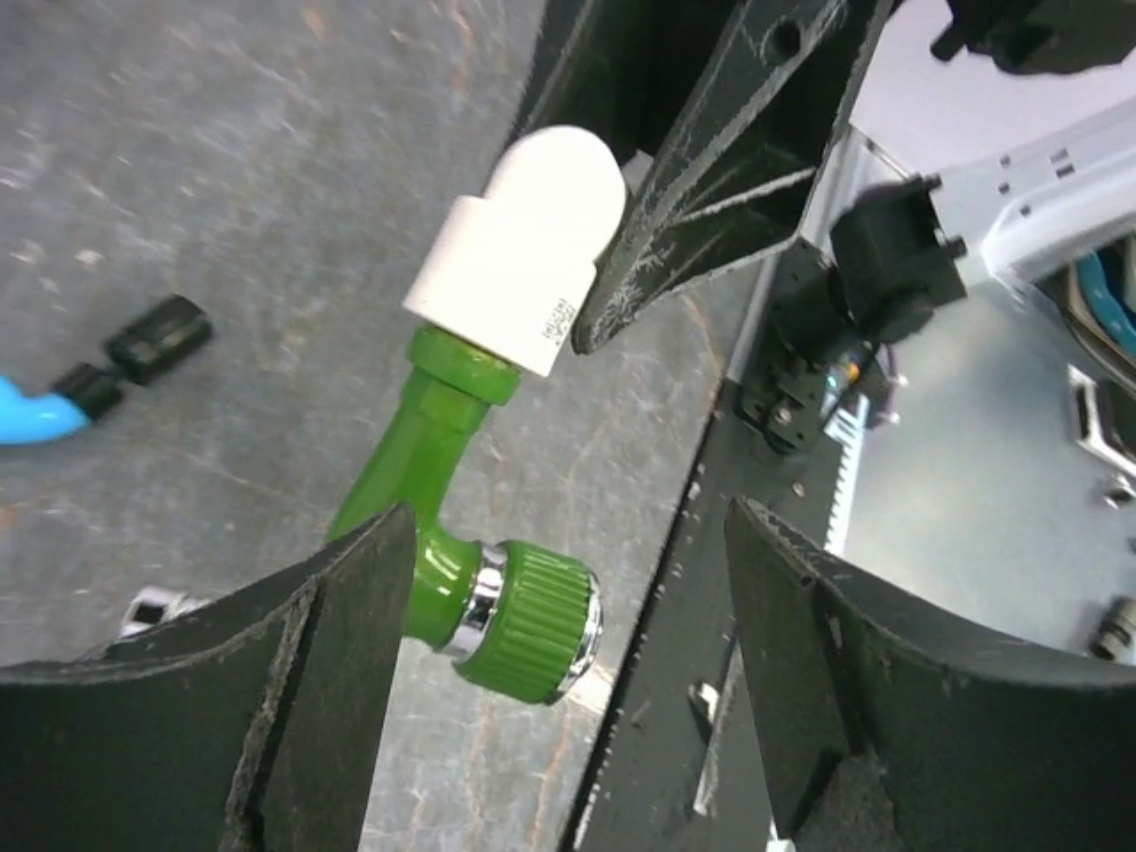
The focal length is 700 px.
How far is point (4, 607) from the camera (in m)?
0.284
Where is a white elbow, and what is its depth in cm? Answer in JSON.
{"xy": [515, 249], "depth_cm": 14.6}
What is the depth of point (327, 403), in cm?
37.4
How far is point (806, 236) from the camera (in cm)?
61.2
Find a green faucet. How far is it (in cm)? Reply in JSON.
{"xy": [435, 453], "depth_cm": 15.7}
